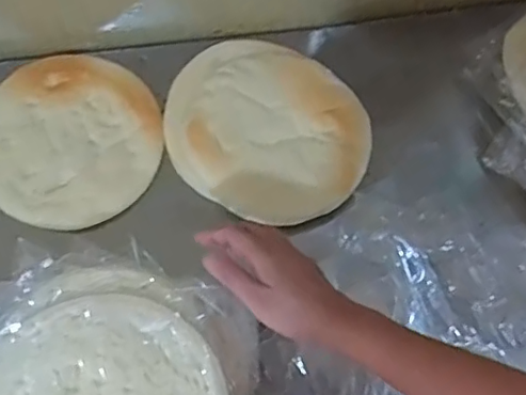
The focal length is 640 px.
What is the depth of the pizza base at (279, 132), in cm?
69.6
